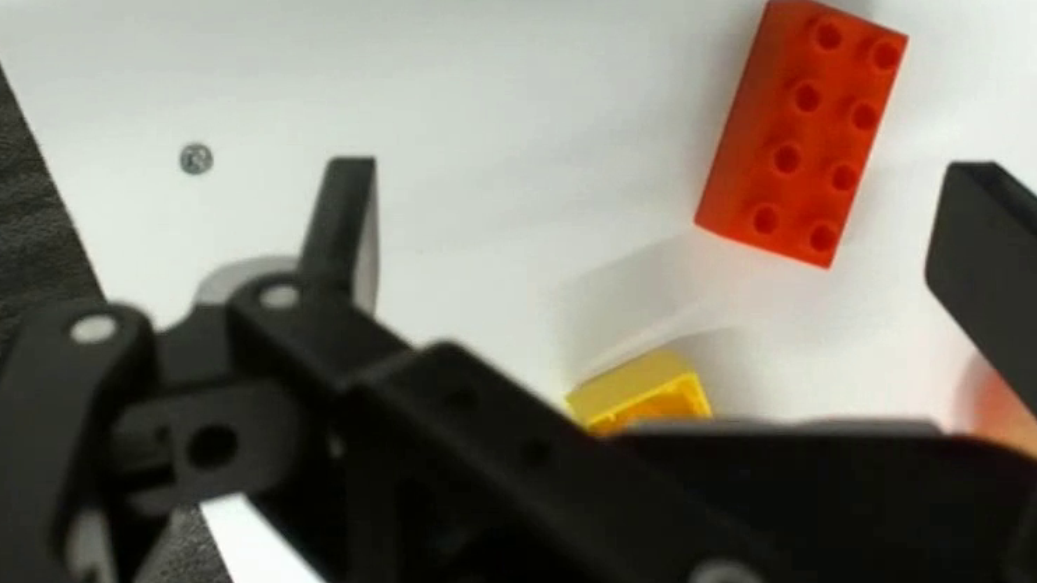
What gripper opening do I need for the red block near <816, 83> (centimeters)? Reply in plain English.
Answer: Looks like 3.6 centimetres.
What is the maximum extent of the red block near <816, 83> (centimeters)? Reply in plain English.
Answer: I'd say 6.1 centimetres.
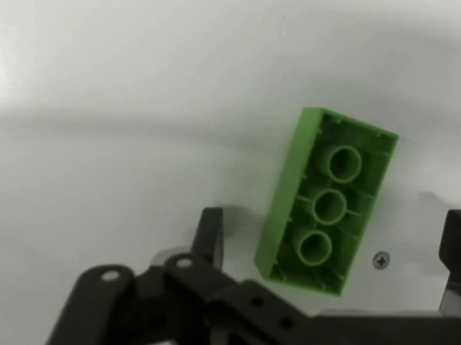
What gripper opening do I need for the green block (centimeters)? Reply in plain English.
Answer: Looks like 3.8 centimetres.
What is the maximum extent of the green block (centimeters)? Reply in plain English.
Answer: I'd say 6.9 centimetres.
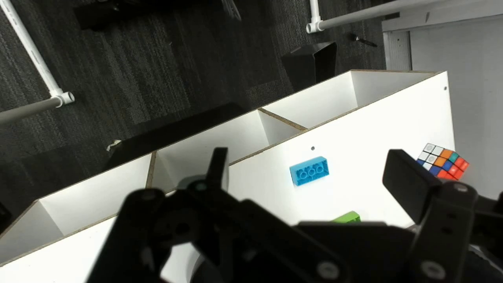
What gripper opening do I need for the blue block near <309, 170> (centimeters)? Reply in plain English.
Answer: Looks like 3.7 centimetres.
